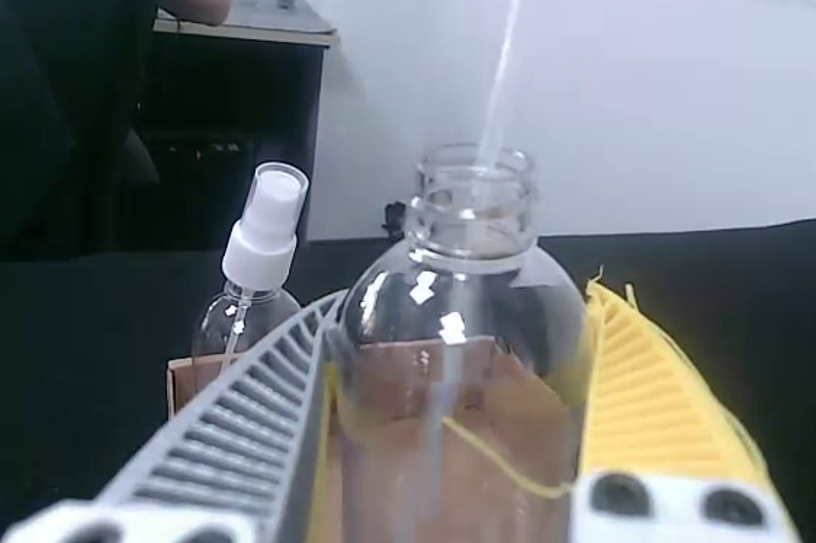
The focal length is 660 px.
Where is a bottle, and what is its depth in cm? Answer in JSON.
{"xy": [459, 341], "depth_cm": 10.3}
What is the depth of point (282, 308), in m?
0.24
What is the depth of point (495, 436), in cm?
10.4
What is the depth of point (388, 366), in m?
0.10
